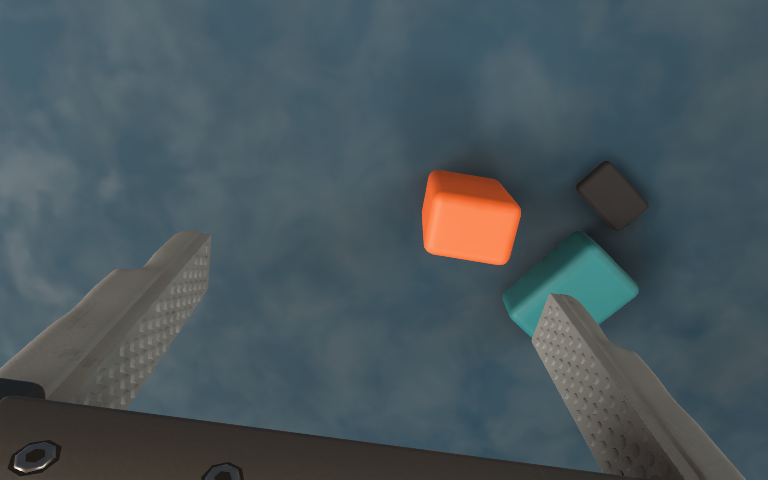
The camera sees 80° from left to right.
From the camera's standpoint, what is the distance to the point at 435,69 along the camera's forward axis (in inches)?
9.32

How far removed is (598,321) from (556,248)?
45mm

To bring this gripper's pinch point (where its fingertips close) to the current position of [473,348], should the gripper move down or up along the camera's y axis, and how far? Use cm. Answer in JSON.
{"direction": "down", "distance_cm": 5.2}

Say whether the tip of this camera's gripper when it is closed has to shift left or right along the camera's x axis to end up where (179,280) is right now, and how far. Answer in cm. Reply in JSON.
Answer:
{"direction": "left", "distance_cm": 5.2}

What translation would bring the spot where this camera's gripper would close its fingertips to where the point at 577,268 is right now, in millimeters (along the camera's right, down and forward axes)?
(101, -2, 84)

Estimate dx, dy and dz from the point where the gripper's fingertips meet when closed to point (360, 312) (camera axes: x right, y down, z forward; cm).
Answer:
(-1.4, 2.9, 13.4)

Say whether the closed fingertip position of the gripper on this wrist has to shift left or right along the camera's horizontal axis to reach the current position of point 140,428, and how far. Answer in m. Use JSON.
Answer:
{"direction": "left", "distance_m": 0.030}

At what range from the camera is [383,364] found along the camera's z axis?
29.7cm

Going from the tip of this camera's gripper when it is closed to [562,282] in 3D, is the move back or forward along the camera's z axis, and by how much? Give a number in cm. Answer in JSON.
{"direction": "forward", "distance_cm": 8.7}

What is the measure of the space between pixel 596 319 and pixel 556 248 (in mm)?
43

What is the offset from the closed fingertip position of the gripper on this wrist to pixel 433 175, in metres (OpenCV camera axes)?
(0.027, -0.050, 0.087)

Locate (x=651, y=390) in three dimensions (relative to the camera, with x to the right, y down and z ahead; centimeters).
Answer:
(6.5, 3.6, 11.1)

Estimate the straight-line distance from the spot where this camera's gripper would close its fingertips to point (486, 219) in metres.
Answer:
0.071

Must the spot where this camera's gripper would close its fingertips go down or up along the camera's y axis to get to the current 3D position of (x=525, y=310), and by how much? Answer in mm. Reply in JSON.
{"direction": "down", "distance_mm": 21}

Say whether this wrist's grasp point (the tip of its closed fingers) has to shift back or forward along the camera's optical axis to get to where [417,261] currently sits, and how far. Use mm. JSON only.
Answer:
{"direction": "forward", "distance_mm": 120}

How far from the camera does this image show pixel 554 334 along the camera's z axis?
14.4cm

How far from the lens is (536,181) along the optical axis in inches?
9.94

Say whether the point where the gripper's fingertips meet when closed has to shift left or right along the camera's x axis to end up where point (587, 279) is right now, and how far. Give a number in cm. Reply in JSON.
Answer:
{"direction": "right", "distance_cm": 10.7}

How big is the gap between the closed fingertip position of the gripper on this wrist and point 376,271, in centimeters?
12.4

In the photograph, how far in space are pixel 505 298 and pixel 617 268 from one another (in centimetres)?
6.1
